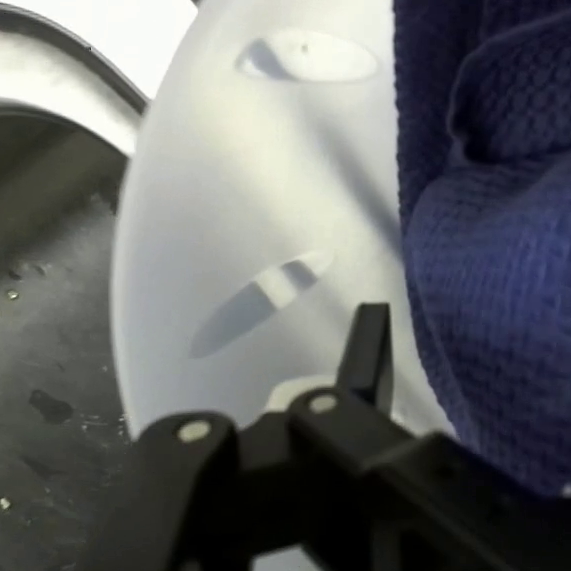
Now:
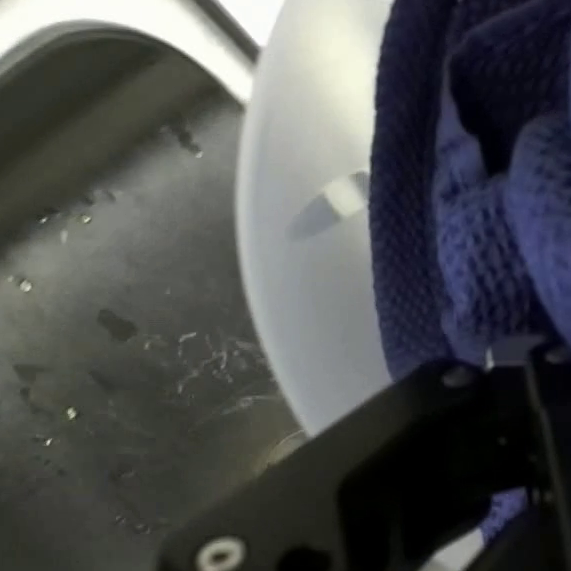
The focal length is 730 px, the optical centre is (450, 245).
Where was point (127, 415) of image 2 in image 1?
[66, 502]
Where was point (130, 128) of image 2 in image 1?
[57, 199]
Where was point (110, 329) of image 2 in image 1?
[43, 411]
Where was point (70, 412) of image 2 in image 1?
[3, 502]
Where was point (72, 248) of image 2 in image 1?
out of view
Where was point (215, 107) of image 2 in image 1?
hidden
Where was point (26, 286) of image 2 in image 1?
out of view
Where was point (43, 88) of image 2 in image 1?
out of view
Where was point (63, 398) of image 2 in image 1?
out of view
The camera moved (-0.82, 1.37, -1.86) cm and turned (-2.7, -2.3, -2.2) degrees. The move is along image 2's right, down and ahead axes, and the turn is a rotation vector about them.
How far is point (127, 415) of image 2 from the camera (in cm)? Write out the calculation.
Same point in image 1: (66, 502)
Lens distortion: small
With the camera's turn undone = (66, 502) rotated by (2.7, 2.3, 2.2) degrees = (99, 445)
Parallax in y = 445 − 415 = 30 px
Pixels from centre = 445 − 245 = 200 px
Depth = (focal length × move down − pixels from centre × move ahead) / parallax = (730 × 1.37 − 200 × (-1.86)) / 30 = (1000.1 − (-372)) / 30 = 1372.1 / 30 = 45.7 cm
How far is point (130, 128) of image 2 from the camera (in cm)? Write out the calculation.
Same point in image 1: (57, 199)
Lens distortion: small
With the camera's turn undone = (57, 199) rotated by (2.7, 2.3, 2.2) degrees = (95, 151)
Parallax in x = 95 − 130 = -35 px
Pixels from centre = 95 − 450 = -355 px
Depth = (focal length × move right − pixels from centre × move ahead) / parallax = (730 × (-0.82) − (-355) × (-1.86)) / (-35) = (-598.6 − 660.3) / (-35) = -1258.9 / (-35) = 36.0 cm
